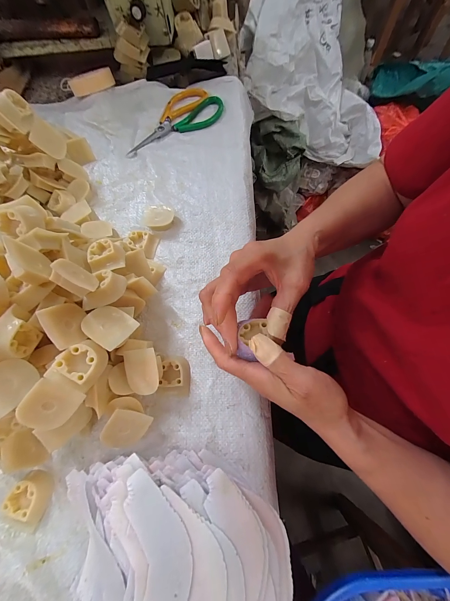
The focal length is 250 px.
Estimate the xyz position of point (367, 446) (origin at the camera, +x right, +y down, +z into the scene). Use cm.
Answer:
(11.4, 11.7, 19.6)

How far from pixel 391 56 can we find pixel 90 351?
2892 millimetres

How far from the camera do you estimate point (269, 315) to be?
21.7 centimetres

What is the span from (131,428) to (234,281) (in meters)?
0.19

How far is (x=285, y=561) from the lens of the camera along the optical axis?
0.20 meters

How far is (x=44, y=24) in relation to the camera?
18.42 inches

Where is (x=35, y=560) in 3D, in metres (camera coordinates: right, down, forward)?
(-0.178, 0.243, 0.231)

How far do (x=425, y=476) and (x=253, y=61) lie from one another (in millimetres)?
1133

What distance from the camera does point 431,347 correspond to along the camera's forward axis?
19.5 centimetres

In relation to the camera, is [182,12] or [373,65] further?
[373,65]

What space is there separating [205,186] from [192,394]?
0.31 m

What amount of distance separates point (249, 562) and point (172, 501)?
7.7cm

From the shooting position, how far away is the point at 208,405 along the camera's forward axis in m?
0.27

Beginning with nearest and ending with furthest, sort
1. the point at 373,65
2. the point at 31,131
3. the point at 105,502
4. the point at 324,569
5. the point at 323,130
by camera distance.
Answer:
the point at 105,502 → the point at 31,131 → the point at 324,569 → the point at 323,130 → the point at 373,65

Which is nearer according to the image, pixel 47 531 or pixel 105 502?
pixel 105 502

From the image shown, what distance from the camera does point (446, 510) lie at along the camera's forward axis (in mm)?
183

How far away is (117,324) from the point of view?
0.804 ft

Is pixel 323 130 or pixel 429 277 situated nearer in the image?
pixel 429 277

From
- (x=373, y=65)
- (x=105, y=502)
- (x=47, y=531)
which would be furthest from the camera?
(x=373, y=65)

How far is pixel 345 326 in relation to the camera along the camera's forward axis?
291 mm

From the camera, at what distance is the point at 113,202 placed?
1.283 feet

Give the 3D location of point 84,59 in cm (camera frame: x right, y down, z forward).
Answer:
(-29.7, -51.0, 52.1)

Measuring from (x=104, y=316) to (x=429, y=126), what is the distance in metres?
0.36
